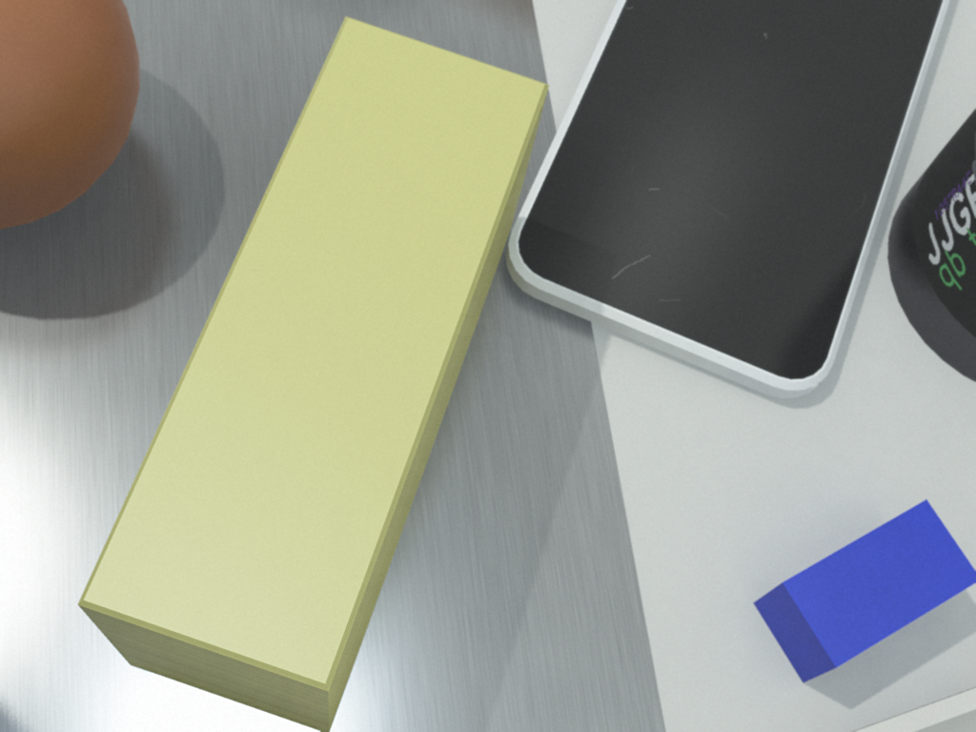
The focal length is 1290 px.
For this image, determine the depth of the surface at (577, 305). Reply in plain English.
The depth is 11.3 inches.

Checking: how far is the block at (865, 591) from my camera right now? Reply in plain English.
Roughly 10.1 inches from the viewpoint.

If I'm looking through this camera, how far away is the surface at (299, 237)? Reply in plain English.
Depth: 8.9 inches.

Out of the surface at (603, 318) and the surface at (436, 129), which is closer in? Reply in plain English.
I'd say the surface at (436, 129).

What is the distance between the camera and the surface at (871, 639)? Reply in plain English.
Its depth is about 9.9 inches.

